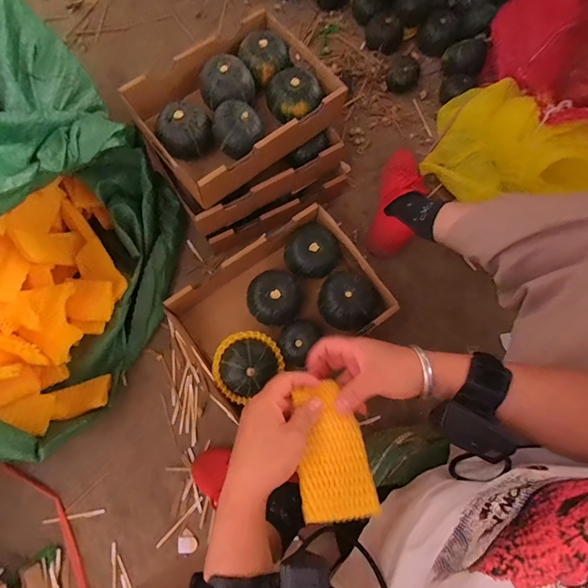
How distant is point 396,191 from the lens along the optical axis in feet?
2.247

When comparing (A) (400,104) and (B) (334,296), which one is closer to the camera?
(B) (334,296)

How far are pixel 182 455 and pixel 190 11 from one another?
113.2 centimetres

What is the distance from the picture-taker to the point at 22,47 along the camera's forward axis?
532mm

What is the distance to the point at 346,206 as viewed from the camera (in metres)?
0.773

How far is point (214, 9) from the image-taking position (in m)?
0.966

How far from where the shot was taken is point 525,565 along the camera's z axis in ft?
0.627

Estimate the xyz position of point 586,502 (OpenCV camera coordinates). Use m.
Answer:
(0.172, 0.124, 0.205)

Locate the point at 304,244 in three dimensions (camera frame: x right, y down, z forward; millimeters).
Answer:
(17, -83, 581)

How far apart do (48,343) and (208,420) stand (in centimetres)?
29.4

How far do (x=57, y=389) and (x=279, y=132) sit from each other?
0.575 m

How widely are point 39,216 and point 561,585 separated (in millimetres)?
779

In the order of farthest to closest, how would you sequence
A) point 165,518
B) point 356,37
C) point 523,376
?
point 356,37 → point 165,518 → point 523,376

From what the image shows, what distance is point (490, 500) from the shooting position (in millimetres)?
268

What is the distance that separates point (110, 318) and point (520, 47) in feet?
3.318

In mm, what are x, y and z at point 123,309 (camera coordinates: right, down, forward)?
(-301, 29, 591)

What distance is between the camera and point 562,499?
0.215 metres

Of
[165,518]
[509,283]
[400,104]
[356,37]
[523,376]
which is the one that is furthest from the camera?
[356,37]

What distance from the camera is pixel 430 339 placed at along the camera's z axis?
0.753 metres

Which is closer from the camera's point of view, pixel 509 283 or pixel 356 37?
pixel 509 283

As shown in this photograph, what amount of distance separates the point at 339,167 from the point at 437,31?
0.474 metres

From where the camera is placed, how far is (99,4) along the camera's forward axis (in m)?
0.908
